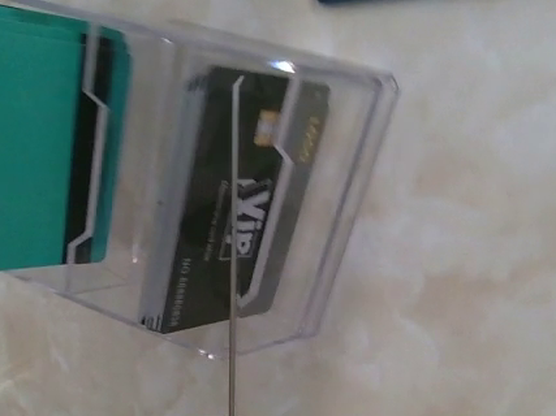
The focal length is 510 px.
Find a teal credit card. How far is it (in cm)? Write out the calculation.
Position in the image: (42, 85)
Opposite edges: (43, 13), (43, 265)
Apparent span = 265 - 13 = 252 px
Actual span: about 9.2 cm
Distance from the camera = focal length * actual span / apparent span = 510 * 9.2 / 252 = 18.6 cm
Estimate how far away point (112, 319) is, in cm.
27.4
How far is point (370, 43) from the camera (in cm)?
17.2
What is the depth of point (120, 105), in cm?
19.4
